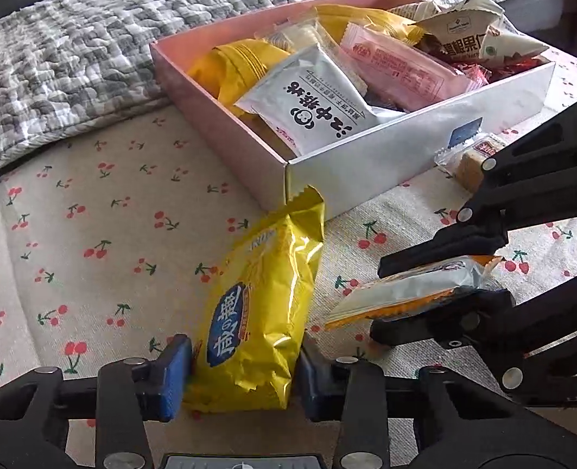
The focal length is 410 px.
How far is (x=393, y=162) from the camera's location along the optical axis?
0.203 meters

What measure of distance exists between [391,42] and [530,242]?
14.7 cm

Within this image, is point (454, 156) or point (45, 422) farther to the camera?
point (454, 156)

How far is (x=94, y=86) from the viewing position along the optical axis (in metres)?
0.287

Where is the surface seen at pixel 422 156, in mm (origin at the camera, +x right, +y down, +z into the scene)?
(75, -43, 214)

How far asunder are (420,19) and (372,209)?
19.2cm

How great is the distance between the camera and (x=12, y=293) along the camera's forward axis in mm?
191

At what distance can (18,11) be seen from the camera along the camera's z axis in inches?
19.08

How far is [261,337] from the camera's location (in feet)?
0.388

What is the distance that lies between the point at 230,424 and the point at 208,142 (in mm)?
183

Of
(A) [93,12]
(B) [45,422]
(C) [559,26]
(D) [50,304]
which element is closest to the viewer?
(B) [45,422]

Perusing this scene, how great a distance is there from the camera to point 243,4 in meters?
0.339

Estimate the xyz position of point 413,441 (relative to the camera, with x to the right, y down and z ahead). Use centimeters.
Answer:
(4.9, 7.7, 13.4)

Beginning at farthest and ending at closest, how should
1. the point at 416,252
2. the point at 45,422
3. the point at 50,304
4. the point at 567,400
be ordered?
the point at 50,304, the point at 416,252, the point at 567,400, the point at 45,422

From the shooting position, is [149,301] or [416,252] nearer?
[416,252]

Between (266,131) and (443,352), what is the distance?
0.466ft

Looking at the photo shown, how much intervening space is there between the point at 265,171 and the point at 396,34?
17.1 cm

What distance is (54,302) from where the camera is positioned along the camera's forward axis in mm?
187

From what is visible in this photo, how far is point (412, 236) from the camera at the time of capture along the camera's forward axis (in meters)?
0.196

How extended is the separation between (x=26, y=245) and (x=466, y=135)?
11.08 inches

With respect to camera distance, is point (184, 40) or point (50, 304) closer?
point (50, 304)

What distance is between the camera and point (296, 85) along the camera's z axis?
0.682 ft

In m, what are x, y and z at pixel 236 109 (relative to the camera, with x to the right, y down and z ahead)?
(-0.029, -0.072, 0.226)
